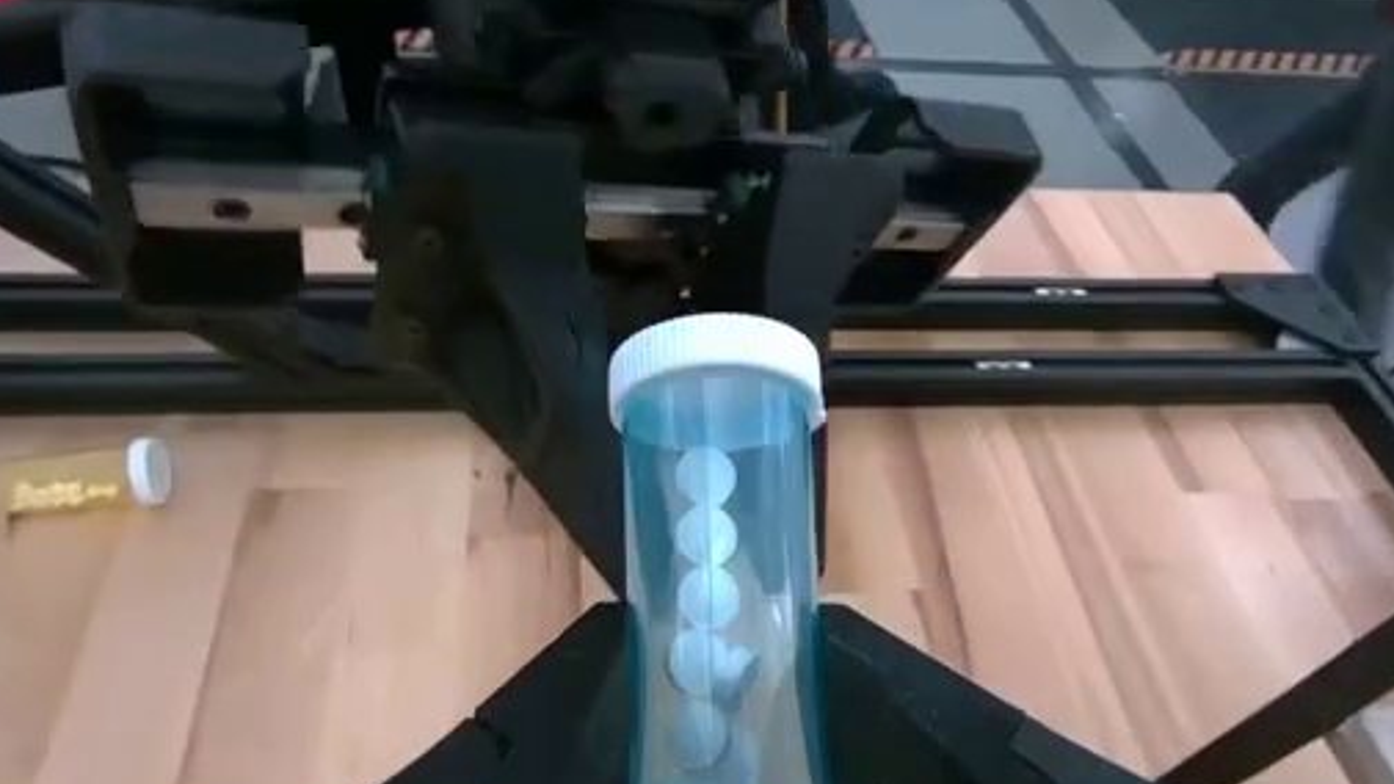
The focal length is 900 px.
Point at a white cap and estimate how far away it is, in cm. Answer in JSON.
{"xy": [721, 338], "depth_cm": 9.8}
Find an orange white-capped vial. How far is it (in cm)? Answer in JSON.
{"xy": [103, 478], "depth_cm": 37.1}
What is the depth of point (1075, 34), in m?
2.693
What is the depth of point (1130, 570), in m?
0.383
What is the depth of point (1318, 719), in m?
0.187
